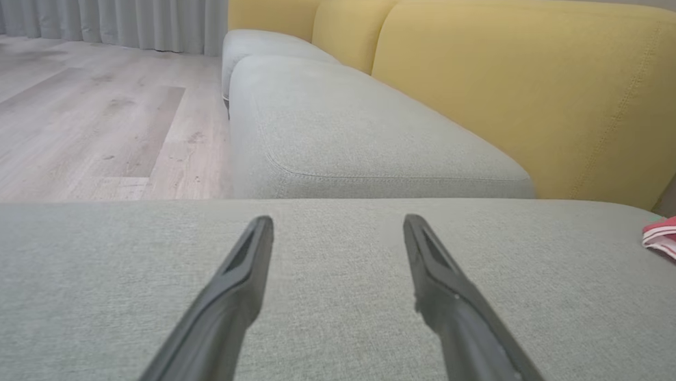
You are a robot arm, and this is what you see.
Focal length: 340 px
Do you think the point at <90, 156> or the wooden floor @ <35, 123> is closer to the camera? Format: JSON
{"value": "point at <90, 156>"}
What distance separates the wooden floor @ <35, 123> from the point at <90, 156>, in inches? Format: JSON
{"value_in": 16.5}
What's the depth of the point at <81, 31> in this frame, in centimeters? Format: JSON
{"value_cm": 284.8}
